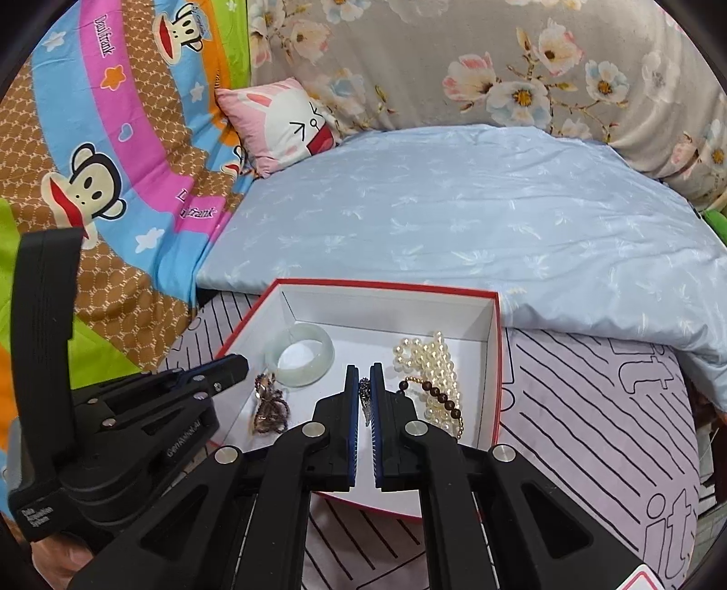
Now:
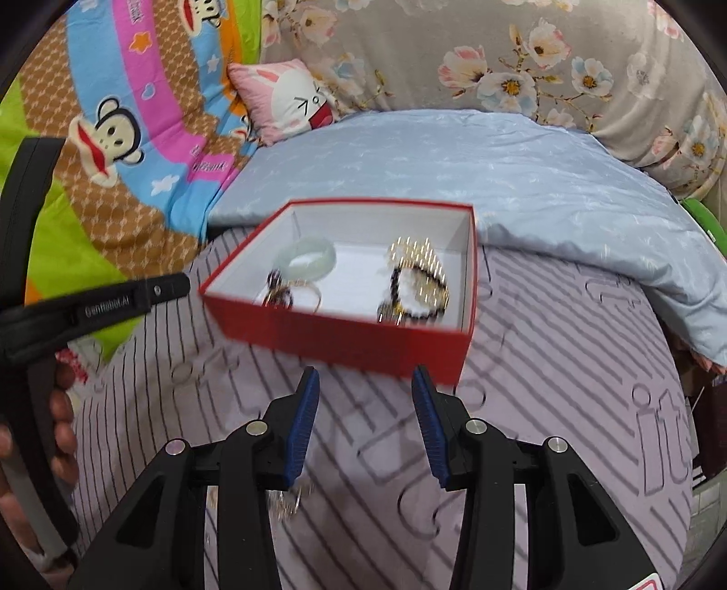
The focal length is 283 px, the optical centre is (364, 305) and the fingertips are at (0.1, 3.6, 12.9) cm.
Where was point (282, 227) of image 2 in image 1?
[272, 309]
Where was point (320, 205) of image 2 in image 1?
[313, 286]
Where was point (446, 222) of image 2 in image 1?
[464, 310]
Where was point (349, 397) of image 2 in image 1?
[347, 534]
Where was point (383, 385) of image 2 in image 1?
[384, 526]
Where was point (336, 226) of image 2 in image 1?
[333, 309]
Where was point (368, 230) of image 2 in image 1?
[370, 316]
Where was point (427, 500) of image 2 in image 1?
out of view
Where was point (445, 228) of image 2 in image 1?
[462, 316]
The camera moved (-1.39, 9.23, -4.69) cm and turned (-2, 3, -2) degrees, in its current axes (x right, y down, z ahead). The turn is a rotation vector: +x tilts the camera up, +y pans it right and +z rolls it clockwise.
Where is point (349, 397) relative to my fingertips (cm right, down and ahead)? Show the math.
Same point in image 1: (347, 534)
Lens distortion: too large to triangulate
Depth ≈ 20.7 cm
Right of the camera ≈ -1.2 cm
Down from the camera ≈ 7.0 cm
From the fingertips = (right, down, depth) − fingertips = (-1.2, 7.0, 20.7) − (0.1, 3.6, 12.9) = (-1.3, 3.4, 7.8) cm
Would closing now pinch that exact spot? no
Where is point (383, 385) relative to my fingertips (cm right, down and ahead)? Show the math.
Same point in image 1: (384, 526)
Lens distortion: too large to triangulate
Depth ≈ 21.1 cm
Right of the camera = (x − centre x) × depth / focal length = (383 − 364) × 21.1 / 283 = 1.4 cm
Down from the camera = (y − centre y) × depth / focal length = (385 − 305) × 21.1 / 283 = 6.0 cm
From the fingertips = (right, down, depth) − fingertips = (1.4, 6.0, 21.1) − (0.1, 3.6, 12.9) = (1.3, 2.4, 8.2) cm
Would closing now pinch that exact spot? no
